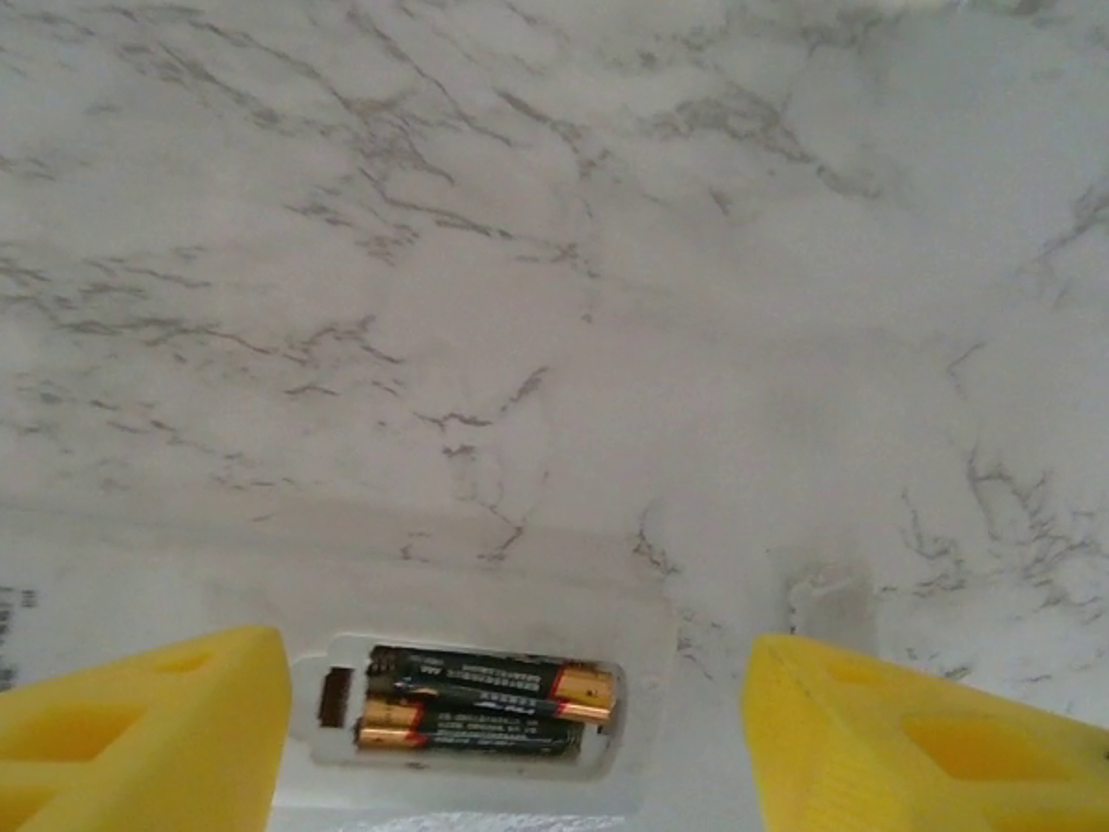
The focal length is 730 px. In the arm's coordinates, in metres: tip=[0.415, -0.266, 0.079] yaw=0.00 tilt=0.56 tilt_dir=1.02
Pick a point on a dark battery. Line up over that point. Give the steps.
Dark battery: pixel (391, 724)
Where the gripper would land: (438, 580)
Error right in the picture ≈ -0.010 m
Error up in the picture ≈ -0.026 m
Picture right, in the arm's axes = (cos(yaw), sin(yaw)) = (cos(0.00), sin(0.00)) = (1.000, 0.000)
Picture up, in the arm's axes = (-sin(yaw), cos(yaw)) = (0.000, 1.000)
Move = error right × picture right + error up × picture up = -0.010 × (1.000, 0.000) + (-0.026) × (0.000, 1.000) = (-0.010, -0.026) m
Goal = tip + move = (0.415, -0.266) + (-0.010, -0.026) = (0.405, -0.292) m
Length of the move = √((-0.010)² + (-0.026)²) = 0.028 m
Lined up before the move (within 0.02 m)? 0.028 ≥ 0.02, so no
